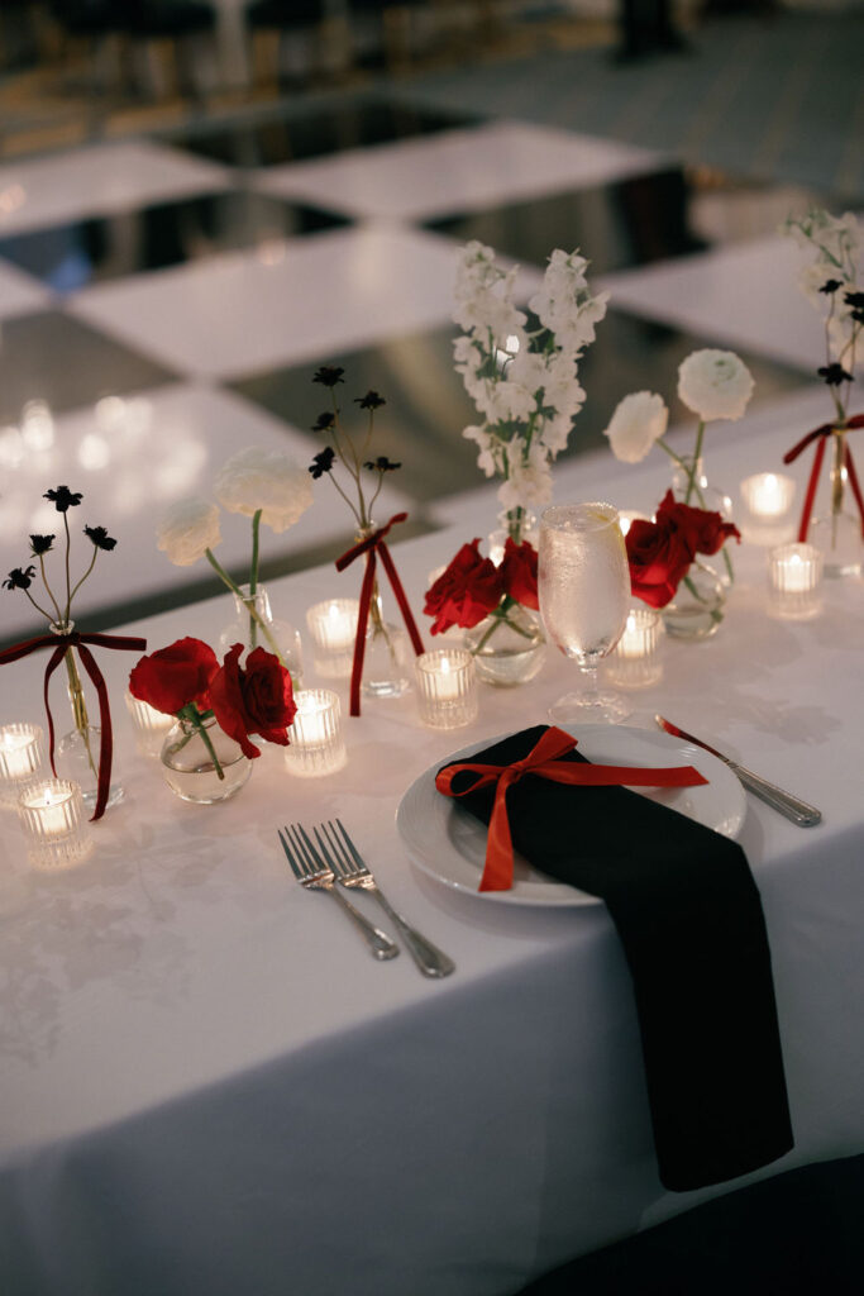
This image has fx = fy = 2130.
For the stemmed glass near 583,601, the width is 0.07 metres.
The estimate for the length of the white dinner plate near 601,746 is 0.26 metres.
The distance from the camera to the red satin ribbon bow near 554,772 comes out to 1.69 metres.
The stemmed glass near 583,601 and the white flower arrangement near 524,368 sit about 0.23 metres from each other.
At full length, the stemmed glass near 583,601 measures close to 0.17 metres.
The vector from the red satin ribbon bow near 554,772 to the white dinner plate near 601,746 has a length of 0.07 metres.
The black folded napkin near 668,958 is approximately 0.11 metres in width.
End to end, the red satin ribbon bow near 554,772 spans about 0.20 metres.
